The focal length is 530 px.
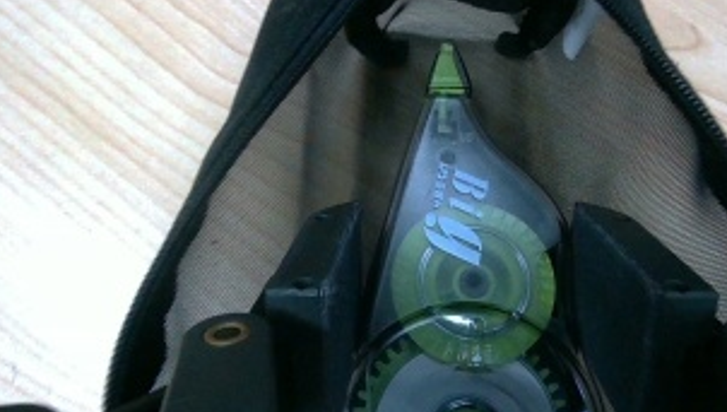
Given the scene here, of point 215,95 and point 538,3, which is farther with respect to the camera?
point 215,95

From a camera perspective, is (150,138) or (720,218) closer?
(720,218)

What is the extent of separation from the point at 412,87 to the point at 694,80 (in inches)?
3.58

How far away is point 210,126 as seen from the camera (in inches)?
6.77

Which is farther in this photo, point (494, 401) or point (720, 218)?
point (720, 218)

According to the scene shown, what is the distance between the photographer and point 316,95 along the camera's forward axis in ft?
0.561

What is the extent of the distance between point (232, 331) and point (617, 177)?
13.0 centimetres

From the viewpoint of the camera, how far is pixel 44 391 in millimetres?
157

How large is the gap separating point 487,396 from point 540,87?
0.389ft

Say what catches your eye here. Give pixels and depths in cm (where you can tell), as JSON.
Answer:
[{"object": "open black zippered fabric pouch", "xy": [266, 114], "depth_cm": 9.6}, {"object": "clear-and-green correction tape dispenser", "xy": [463, 295]}]

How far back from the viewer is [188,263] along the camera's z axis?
0.530 ft

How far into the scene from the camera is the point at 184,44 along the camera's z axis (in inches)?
7.09

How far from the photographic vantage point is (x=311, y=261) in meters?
0.080

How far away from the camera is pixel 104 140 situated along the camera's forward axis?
0.174 metres

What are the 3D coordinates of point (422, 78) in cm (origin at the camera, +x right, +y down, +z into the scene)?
(1.9, -4.1, 16.9)

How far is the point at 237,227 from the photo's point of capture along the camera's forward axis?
163 millimetres

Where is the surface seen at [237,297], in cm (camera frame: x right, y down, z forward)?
(-3.7, 2.7, 15.7)

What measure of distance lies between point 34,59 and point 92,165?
0.044 meters
